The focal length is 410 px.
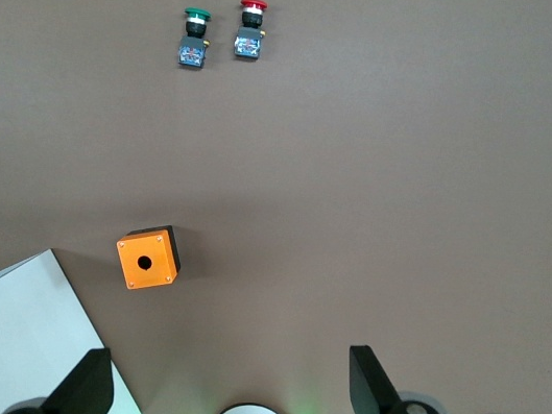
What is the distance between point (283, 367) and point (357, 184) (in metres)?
0.345

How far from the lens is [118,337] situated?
2.274 feet

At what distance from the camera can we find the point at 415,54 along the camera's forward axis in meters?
0.606

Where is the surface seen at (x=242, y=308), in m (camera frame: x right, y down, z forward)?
(-0.057, 0.172, 0.685)

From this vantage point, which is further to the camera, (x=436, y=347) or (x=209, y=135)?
(x=436, y=347)

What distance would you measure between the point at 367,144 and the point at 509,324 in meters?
0.396

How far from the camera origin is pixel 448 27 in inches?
23.57

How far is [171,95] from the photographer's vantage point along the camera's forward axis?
61.3 cm

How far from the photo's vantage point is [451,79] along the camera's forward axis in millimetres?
614

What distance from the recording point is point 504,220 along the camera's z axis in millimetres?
659

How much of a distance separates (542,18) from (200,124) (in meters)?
0.523

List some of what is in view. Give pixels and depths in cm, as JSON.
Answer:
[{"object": "white drawer cabinet", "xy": [10, 346], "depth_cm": 48.5}, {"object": "orange box", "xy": [148, 258], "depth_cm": 61.0}, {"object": "red button", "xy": [253, 31], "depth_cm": 57.2}, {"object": "green-capped button", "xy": [194, 40], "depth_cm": 57.3}]

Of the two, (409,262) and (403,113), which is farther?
(409,262)

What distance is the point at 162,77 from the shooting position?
607 millimetres

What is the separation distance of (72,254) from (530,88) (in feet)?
2.524

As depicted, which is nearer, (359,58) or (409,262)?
(359,58)

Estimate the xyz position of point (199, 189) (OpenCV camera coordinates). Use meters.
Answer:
(-0.122, -0.028, 0.643)

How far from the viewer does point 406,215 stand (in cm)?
65.5
